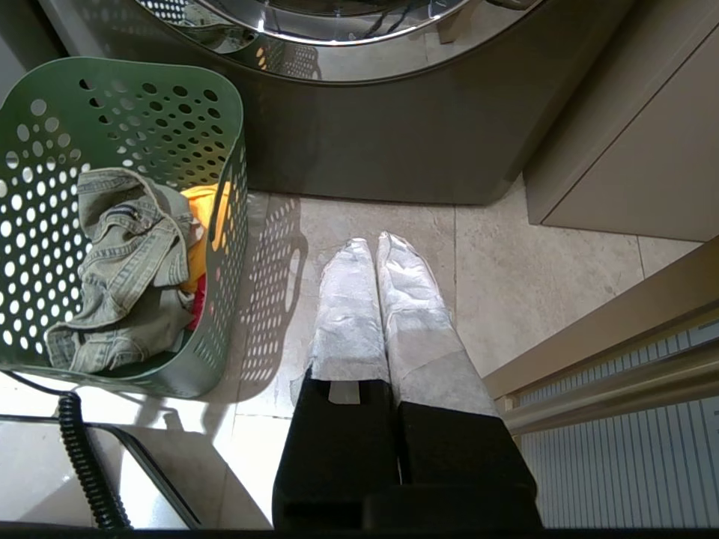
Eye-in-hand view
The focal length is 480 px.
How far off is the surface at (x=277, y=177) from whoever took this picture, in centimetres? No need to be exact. 81 cm.
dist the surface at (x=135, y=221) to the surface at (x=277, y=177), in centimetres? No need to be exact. 26 cm.
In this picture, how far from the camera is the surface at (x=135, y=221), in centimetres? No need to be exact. 63 cm.
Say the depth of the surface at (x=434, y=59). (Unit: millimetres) 553 mm.
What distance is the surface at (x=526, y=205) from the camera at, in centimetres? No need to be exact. 90 cm.
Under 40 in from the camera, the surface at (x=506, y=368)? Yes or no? Yes.
